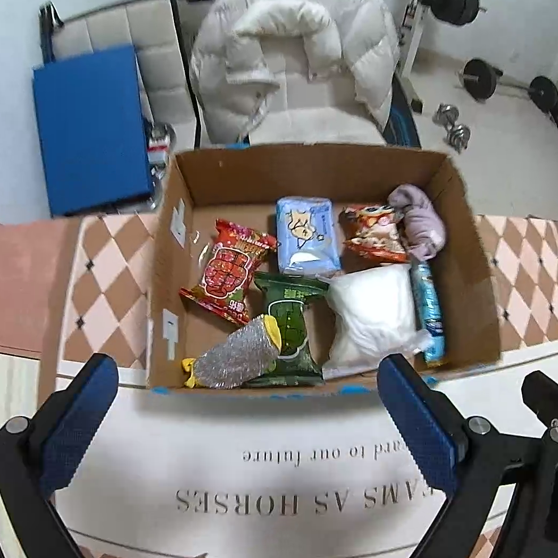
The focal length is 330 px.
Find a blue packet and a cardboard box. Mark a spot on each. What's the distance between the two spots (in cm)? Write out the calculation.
Blue packet: pixel (307, 251), depth: about 37.1 cm
Cardboard box: pixel (239, 186), depth: about 40.0 cm
Difference across the image: about 11.3 cm
Depth difference = 40.0 - 37.1 = 2.9 cm
Total distance = sqrt(difference across the image^2 + depth difference^2) = sqrt(11.3^2 + 2.9^2) = 11.7 cm
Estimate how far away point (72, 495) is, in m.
0.296
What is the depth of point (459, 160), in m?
1.302
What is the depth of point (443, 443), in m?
0.062
